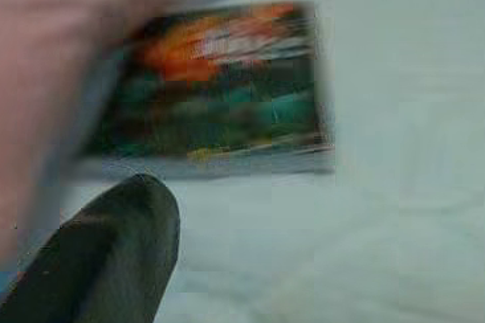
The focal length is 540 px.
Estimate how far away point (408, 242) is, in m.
0.31
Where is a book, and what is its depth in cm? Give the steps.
Pixel: (223, 86)
Edge pixels: (107, 96), (321, 85)
Span in pixels = √((321 - 107)² + (96 - 85)²) = 214 px
True span ≈ 15.6 cm
Distance = focal length × true span / span in pixels = 540 × 15.6 / 214 = 39.4 cm
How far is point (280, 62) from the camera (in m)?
0.42
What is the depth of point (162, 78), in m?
0.41
